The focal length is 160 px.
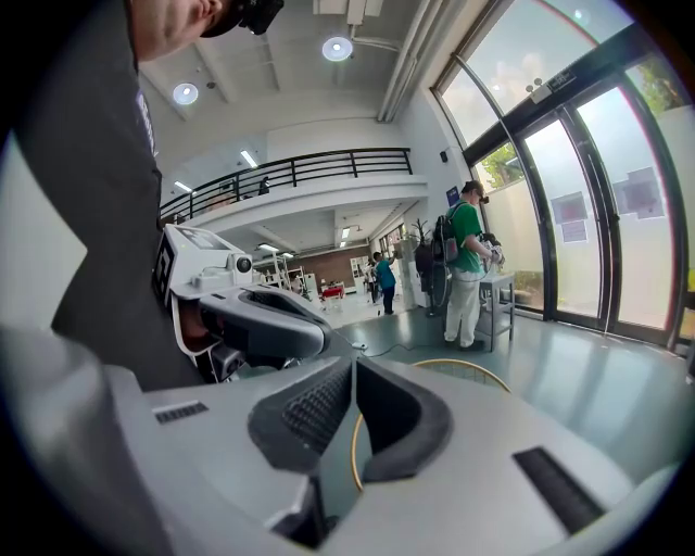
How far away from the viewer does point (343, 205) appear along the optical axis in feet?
9.82

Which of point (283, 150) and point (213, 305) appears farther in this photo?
point (283, 150)

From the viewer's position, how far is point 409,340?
2006 mm

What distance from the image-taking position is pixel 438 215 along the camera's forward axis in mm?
2843

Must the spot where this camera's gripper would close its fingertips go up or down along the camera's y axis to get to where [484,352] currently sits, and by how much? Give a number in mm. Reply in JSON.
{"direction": "down", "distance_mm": 709}

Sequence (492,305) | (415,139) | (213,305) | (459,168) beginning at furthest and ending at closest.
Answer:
(415,139) > (459,168) > (492,305) > (213,305)

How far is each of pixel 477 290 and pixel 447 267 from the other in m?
0.37

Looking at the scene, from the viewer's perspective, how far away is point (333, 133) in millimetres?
2880

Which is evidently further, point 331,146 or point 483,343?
point 331,146

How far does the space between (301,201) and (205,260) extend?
10.181ft

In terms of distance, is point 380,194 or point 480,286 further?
point 380,194

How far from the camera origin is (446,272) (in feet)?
4.74

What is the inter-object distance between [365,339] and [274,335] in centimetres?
243.9

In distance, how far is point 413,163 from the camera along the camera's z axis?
10.292 ft

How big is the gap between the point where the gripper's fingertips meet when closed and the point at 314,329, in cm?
2.4

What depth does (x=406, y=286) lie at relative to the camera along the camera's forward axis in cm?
360.2

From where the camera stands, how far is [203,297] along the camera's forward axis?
0.11 metres

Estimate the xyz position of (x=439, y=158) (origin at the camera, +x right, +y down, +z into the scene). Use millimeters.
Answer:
(1592, -2113, 2354)

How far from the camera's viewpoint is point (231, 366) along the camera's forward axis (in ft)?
0.44

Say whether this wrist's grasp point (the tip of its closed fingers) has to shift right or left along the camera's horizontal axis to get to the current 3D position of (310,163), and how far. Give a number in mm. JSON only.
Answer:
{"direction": "left", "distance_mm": 802}

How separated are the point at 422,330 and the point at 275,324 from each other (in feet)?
8.13

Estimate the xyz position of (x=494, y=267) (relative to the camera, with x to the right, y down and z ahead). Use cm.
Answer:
(162.9, -9.4, 150.2)

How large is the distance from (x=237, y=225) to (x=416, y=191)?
11.881 feet

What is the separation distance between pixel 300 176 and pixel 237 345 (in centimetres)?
359.7

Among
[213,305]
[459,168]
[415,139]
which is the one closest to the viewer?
[213,305]

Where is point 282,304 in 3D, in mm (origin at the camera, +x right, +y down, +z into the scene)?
(-69, 29, 160)

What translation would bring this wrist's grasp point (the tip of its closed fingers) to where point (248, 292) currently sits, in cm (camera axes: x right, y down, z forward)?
(-9.1, -3.7, 3.6)
